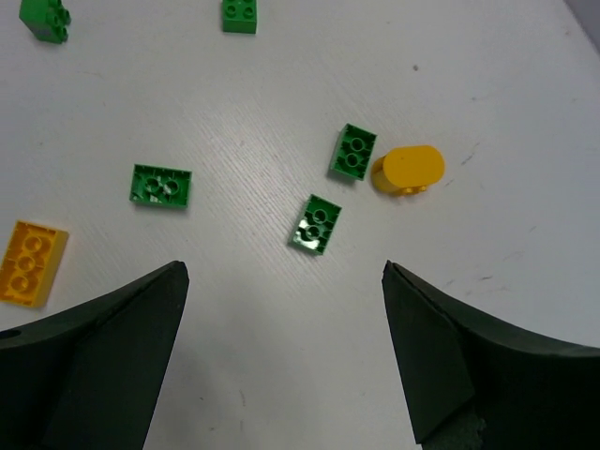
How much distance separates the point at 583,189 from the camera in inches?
16.42

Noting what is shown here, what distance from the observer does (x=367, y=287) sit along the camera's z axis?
35.9 cm

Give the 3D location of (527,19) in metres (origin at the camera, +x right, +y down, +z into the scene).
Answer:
(0.264, -0.246, 0.422)

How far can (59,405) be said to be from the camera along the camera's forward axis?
72mm

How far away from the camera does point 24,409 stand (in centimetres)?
6.4

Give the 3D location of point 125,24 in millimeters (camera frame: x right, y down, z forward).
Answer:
(-163, -191, 337)

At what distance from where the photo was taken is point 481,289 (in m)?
0.382

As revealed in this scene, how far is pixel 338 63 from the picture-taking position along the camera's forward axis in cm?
37.3

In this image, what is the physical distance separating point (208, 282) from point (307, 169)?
0.467 feet

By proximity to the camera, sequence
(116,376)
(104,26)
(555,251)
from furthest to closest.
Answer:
(555,251) → (104,26) → (116,376)

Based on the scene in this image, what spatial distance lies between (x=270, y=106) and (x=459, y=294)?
270mm

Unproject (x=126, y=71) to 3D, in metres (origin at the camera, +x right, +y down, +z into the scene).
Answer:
(-0.160, -0.146, 0.334)

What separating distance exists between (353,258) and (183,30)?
10.74 inches

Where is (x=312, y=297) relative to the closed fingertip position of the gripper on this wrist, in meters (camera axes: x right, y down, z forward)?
(0.018, 0.047, 0.199)

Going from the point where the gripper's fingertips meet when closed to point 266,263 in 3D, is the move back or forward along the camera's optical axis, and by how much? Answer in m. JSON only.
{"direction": "forward", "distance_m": 0.194}

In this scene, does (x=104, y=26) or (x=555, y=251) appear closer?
(x=104, y=26)

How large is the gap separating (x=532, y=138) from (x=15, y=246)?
516 millimetres

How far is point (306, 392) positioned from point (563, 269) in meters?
0.313

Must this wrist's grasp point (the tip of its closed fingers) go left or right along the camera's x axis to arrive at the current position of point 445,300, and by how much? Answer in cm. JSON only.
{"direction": "right", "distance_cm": 4.8}

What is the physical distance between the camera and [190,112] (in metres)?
0.342

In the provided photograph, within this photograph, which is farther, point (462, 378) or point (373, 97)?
point (373, 97)

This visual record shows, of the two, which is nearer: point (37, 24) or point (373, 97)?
point (37, 24)

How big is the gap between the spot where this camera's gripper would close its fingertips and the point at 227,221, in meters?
0.201

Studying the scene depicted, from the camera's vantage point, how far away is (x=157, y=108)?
33.6 centimetres

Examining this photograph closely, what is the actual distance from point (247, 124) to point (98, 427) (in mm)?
303

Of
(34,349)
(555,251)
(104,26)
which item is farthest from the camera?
(555,251)

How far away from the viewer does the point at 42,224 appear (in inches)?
12.22
